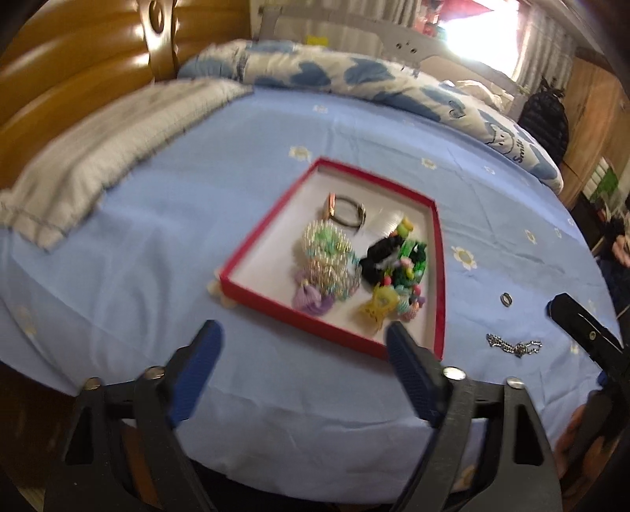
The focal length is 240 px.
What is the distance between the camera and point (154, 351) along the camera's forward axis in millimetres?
179

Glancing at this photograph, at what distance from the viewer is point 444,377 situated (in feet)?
0.221

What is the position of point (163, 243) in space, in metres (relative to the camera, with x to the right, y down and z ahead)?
(-0.169, -0.020, 0.256)

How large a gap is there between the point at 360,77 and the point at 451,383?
1006 mm

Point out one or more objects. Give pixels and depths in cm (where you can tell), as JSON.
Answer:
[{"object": "watch", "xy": [347, 210], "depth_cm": 34.6}, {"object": "silver ring", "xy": [505, 299]}, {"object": "grey-white pillow", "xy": [102, 153]}, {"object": "rolled blue-and-white quilt", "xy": [354, 79], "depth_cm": 72.6}, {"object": "silver chain", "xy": [515, 349]}, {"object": "red-rimmed tray", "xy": [260, 240], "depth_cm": 27.5}]

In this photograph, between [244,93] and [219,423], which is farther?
[244,93]

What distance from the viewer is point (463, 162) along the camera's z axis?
0.580 m

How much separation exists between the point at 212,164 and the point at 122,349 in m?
0.332

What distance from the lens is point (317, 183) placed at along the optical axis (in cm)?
38.3

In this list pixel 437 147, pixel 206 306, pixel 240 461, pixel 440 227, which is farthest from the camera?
pixel 437 147

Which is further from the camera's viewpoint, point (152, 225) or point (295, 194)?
point (295, 194)

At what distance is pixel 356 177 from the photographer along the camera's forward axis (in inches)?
15.68

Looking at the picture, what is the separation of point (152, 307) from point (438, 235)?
1.207ft

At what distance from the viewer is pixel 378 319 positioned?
222 millimetres

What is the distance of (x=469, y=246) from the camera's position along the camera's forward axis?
342 mm

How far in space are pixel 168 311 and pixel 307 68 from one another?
36.11 inches

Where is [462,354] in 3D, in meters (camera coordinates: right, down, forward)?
(0.177, 0.106, 0.215)

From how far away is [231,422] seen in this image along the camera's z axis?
155 millimetres
